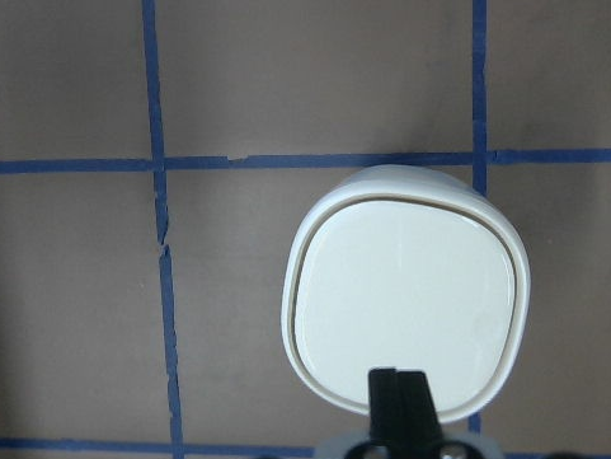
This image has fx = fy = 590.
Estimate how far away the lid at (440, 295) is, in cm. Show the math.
Physical span ≈ 12.8 cm
Edges: (286, 279), (526, 305)
Apparent span = √((526 - 286)² + (305 - 279)²) = 241 px
Distance from the camera = focal length × physical span / apparent span = 590 × 12.8 / 241 = 31.3 cm
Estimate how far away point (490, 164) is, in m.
0.434
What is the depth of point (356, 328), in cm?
31.6
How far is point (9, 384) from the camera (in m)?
0.498
